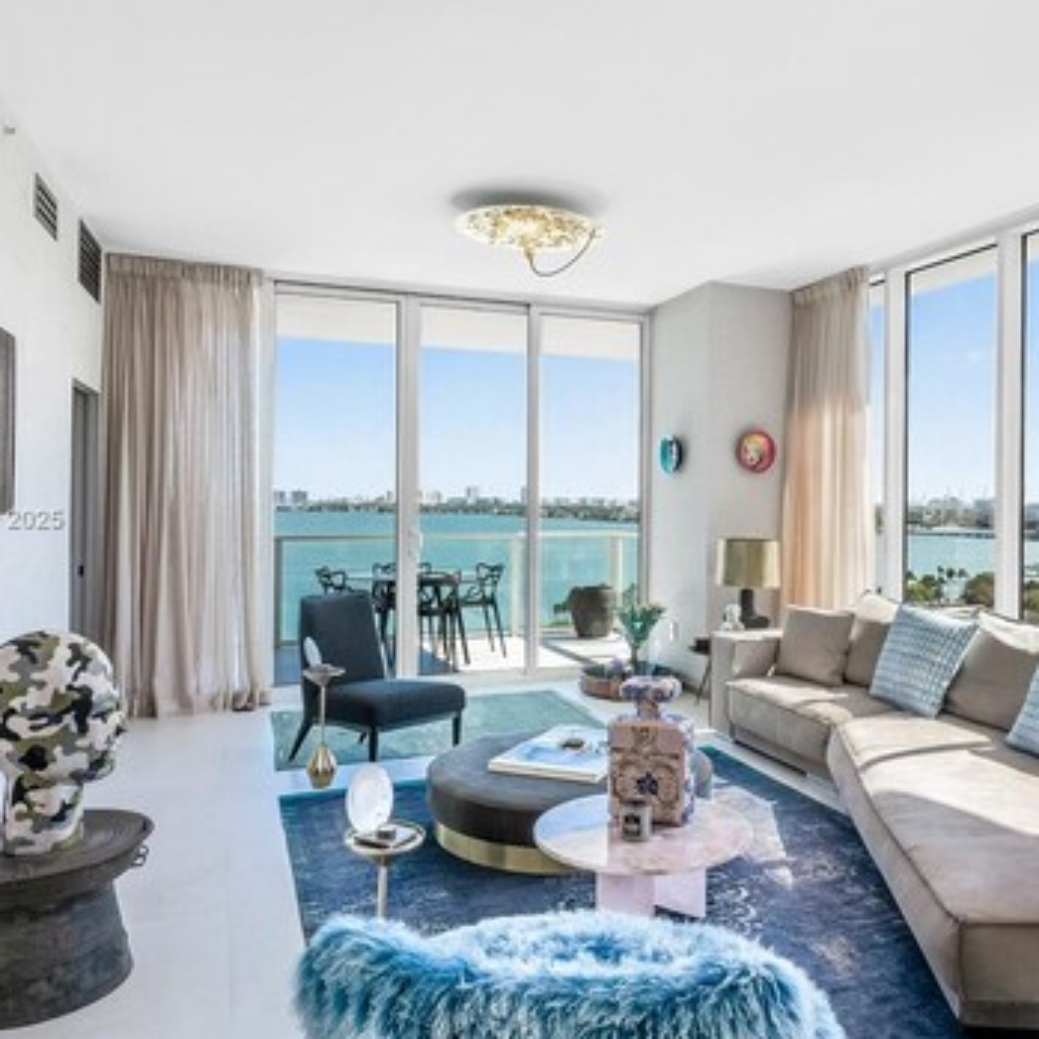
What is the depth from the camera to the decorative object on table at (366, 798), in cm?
182.2
